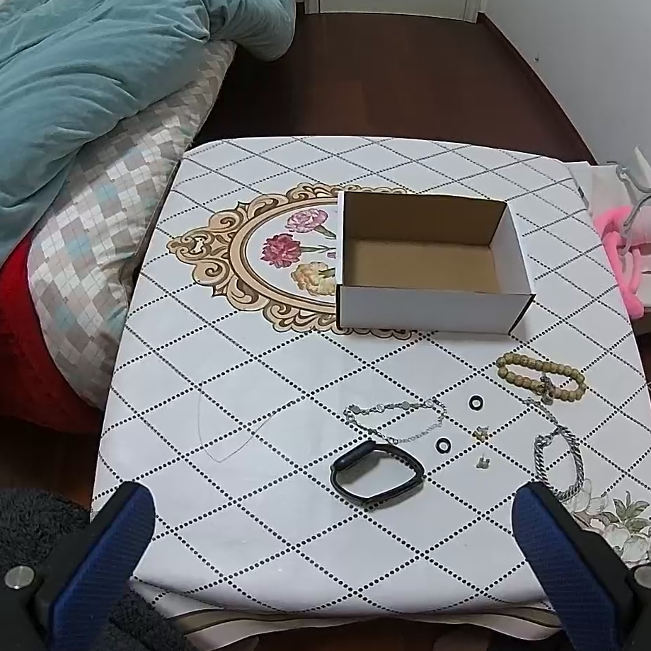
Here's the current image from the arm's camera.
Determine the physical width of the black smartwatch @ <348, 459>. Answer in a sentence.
The black smartwatch @ <348, 459> measures 68 mm across.
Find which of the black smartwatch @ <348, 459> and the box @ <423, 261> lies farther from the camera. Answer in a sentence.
For the black smartwatch @ <348, 459> versus the box @ <423, 261>, the deeper object is the box.
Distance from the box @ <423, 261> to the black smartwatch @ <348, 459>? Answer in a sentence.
Between the black smartwatch @ <348, 459> and the box @ <423, 261>, the distance is 227 mm.
